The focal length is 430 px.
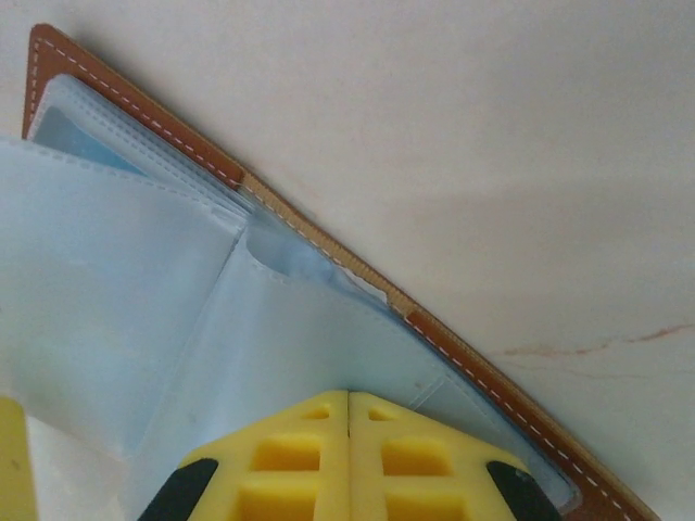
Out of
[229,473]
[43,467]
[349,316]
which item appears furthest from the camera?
[43,467]

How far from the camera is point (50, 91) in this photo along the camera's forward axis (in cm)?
9.0

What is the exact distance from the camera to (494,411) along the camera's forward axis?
0.259 ft

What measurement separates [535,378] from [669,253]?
30mm

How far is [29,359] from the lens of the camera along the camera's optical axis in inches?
4.47

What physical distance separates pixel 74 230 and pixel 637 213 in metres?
0.11

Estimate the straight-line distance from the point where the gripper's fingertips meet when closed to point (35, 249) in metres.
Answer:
0.08

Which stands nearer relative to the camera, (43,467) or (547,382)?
(547,382)

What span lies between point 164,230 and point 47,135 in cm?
3.5

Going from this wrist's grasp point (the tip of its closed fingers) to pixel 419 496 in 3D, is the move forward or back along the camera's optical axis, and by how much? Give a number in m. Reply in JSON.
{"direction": "back", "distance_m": 0.036}

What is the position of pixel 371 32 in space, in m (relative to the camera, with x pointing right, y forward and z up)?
(0.004, 0.070, 0.038)

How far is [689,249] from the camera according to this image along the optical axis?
0.06 m

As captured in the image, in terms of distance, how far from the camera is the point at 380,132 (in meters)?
0.07

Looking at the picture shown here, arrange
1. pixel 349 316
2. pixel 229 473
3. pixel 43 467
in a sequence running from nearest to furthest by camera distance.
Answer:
pixel 229 473 → pixel 349 316 → pixel 43 467

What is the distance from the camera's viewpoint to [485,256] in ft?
0.24

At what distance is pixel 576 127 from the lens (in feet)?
0.20

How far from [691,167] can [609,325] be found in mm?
26

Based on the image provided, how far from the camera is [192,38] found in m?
0.08

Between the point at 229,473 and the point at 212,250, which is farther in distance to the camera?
the point at 212,250

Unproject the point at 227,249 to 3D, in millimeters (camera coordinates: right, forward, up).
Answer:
(-23, 84, 2)

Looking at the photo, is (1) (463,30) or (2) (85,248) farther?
(2) (85,248)

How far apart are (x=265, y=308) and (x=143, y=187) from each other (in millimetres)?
35

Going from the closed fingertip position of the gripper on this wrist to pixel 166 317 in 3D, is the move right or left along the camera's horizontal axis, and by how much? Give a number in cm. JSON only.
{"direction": "left", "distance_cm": 4.2}

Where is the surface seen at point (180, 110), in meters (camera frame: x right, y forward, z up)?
(-0.035, 0.091, 0.032)

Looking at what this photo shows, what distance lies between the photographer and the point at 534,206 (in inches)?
2.68

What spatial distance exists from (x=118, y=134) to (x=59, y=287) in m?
0.04

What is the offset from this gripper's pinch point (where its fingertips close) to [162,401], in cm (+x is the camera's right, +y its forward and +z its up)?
(-4.7, 1.3, -0.2)
